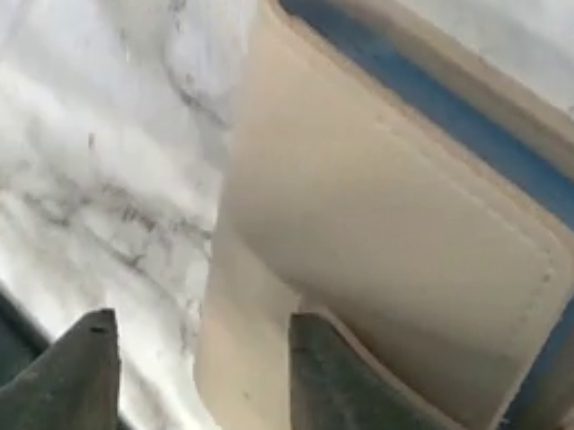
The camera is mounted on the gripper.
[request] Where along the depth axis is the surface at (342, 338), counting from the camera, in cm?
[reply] ~13.8 centimeters
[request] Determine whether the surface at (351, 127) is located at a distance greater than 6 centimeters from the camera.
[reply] yes
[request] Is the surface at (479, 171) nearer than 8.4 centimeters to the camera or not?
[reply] no
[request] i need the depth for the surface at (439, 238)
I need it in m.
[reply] ~0.121 meters
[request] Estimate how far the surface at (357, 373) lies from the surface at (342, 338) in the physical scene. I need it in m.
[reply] ~0.027 meters
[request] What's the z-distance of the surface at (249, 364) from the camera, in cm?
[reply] ~17.9 centimeters
